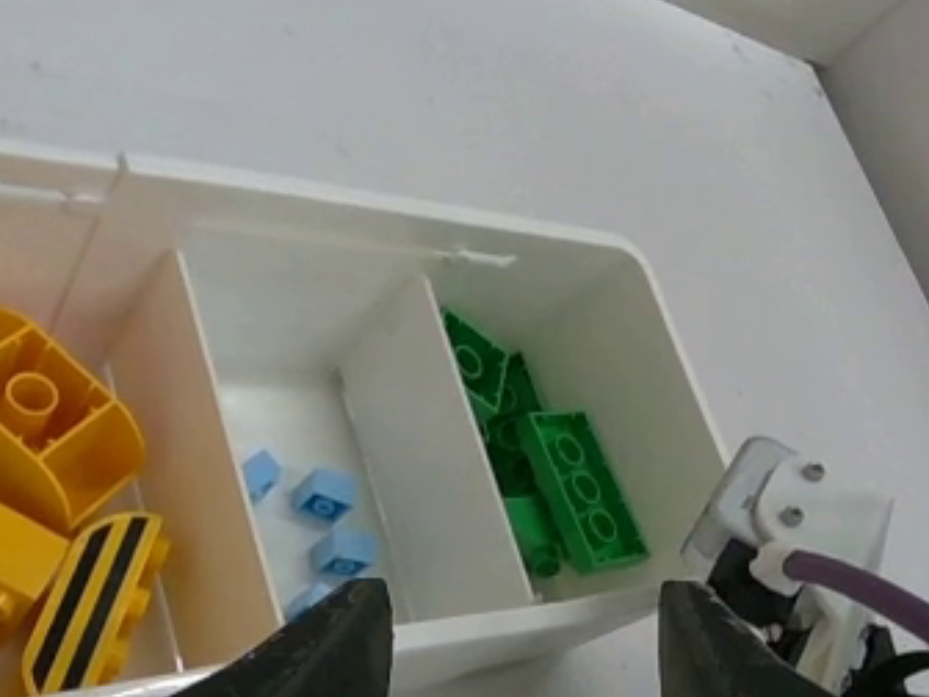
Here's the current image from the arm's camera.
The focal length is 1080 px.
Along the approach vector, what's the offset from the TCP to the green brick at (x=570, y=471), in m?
0.182 metres
